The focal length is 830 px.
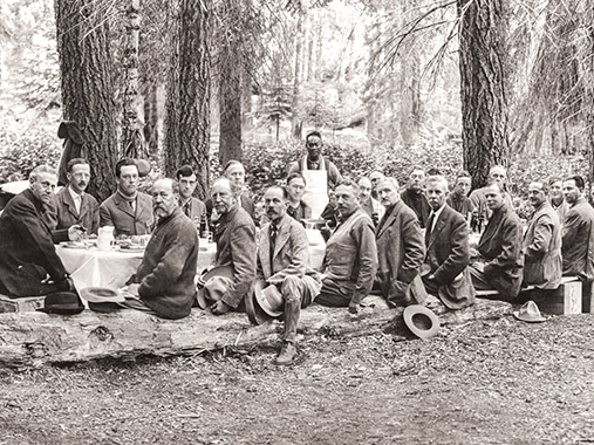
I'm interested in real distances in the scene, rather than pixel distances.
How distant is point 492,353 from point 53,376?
3919mm

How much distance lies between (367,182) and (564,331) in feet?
9.28

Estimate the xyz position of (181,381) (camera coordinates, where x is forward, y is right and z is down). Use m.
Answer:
(6.63, -0.92, 1.27)

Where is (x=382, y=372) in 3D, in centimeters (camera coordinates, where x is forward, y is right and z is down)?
(721, 74, 130)

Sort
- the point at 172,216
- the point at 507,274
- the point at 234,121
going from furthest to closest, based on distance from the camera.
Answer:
the point at 234,121 > the point at 507,274 > the point at 172,216

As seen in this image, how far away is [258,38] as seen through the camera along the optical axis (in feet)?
47.1

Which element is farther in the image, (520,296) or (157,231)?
(520,296)

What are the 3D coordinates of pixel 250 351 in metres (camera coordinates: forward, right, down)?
(7.27, -0.41, 1.13)

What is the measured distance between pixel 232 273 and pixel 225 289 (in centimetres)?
19

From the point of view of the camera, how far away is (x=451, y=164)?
19.3 metres

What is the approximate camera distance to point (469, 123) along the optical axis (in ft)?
35.7

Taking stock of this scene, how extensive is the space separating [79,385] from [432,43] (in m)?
15.6

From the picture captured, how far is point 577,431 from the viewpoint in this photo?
5.60m

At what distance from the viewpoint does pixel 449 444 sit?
5.37m

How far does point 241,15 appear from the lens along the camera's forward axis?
43.3 ft

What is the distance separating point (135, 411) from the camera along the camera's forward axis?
596cm

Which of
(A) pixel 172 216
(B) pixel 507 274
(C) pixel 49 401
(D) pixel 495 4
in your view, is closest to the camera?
(C) pixel 49 401

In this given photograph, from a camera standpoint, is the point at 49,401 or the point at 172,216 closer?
the point at 49,401

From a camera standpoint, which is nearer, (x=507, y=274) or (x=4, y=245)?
(x=4, y=245)

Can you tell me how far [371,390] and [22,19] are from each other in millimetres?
23184

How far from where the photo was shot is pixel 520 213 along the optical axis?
16472 millimetres

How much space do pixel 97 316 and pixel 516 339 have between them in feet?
13.3

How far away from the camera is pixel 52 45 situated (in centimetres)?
2172
